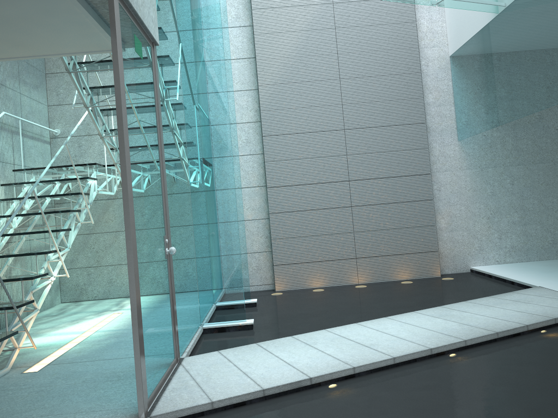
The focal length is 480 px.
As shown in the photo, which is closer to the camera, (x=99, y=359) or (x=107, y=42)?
(x=107, y=42)

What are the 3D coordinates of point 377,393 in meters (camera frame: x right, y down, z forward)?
(0.50, 1.01, 2.43)

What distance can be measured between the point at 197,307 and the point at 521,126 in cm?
461

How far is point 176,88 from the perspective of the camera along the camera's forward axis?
381 centimetres

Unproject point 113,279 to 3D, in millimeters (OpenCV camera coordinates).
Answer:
(-2013, 1063, 5880)

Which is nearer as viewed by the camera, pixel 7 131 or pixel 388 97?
pixel 7 131

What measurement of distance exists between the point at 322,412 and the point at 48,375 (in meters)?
1.80

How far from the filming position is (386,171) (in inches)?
229

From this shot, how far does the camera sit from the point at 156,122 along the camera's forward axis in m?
3.02

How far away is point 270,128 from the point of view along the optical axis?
5.82m

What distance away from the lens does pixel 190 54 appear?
4103mm

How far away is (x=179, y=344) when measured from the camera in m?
3.13

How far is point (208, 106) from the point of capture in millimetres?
4089

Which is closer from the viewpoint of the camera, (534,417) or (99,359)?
(534,417)

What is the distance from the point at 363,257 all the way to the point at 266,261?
1.17 meters

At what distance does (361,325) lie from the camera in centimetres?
358

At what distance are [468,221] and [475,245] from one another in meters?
0.31

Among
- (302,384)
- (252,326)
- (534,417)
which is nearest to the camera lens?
(534,417)

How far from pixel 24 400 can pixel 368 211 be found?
4125 millimetres

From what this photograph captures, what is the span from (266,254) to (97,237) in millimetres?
2080

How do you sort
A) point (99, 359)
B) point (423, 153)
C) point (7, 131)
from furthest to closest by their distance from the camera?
point (423, 153)
point (7, 131)
point (99, 359)

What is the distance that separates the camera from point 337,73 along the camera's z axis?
586 centimetres

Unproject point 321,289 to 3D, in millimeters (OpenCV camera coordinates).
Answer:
(496, 1131, 5595)
